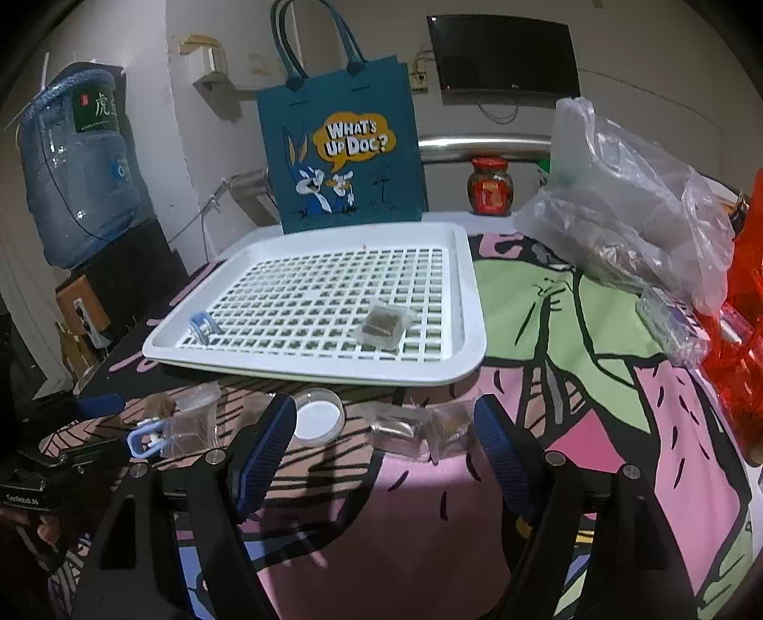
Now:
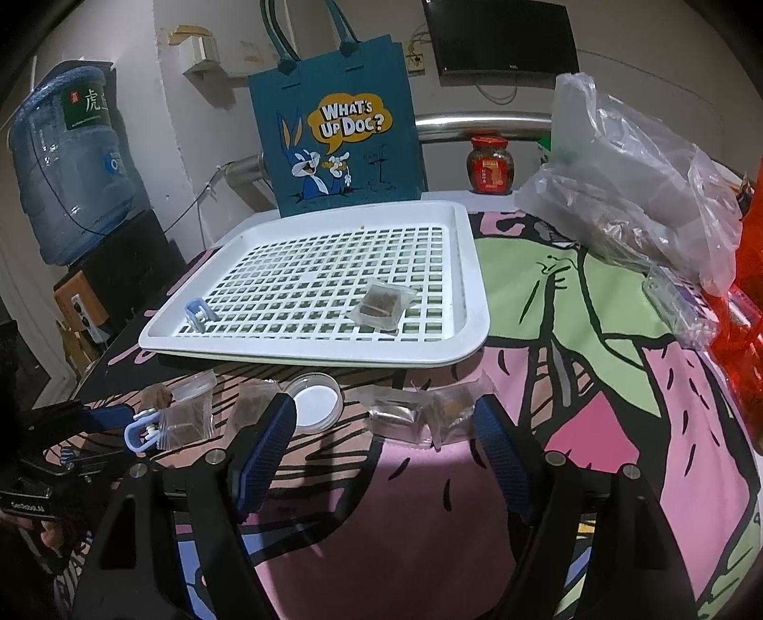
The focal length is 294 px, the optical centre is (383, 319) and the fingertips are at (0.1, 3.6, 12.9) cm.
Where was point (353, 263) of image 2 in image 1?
[355, 282]
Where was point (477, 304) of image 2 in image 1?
[474, 325]
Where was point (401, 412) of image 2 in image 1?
[401, 427]
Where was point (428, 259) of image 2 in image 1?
[429, 280]
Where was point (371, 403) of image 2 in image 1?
[373, 418]
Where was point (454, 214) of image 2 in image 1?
[454, 236]
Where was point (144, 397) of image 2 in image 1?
[148, 405]
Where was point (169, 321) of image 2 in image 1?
[173, 332]
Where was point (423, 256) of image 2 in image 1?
[423, 277]
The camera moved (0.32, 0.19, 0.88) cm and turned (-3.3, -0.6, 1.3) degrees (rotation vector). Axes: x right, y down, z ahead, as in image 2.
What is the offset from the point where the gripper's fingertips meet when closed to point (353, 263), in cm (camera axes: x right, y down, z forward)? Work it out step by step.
Same point in image 1: (355, 282)
Lens distortion: small
With the camera's turn undone = (355, 282) rotated by (3.3, 0.6, -1.3) degrees = (357, 265)
Parallax in x = 357 − 353 = 4 px, too small to triangulate
Depth ≈ 29.6 cm
Right of the camera ≈ -3.1 cm
Down from the camera ≈ -5.8 cm
From the fingertips = (right, down, depth) − fingertips = (-3.1, -5.8, 29.6) − (0.1, 3.6, 12.9) = (-3.2, -9.4, 16.7) cm
Between the fingers? no
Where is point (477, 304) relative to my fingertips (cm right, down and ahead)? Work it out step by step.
Same point in image 1: (474, 325)
Lens distortion: small
With the camera's turn undone = (474, 325) rotated by (3.3, 0.6, -1.3) degrees = (477, 306)
Parallax in y = 306 − 304 = 2 px, too small to triangulate
Depth ≈ 17.5 cm
Right of the camera ≈ 5.8 cm
Down from the camera ≈ -1.0 cm
From the fingertips = (right, down, depth) − fingertips = (5.8, -1.0, 17.5) − (0.1, 3.6, 12.9) = (5.7, -4.6, 4.6) cm
Between the fingers? no
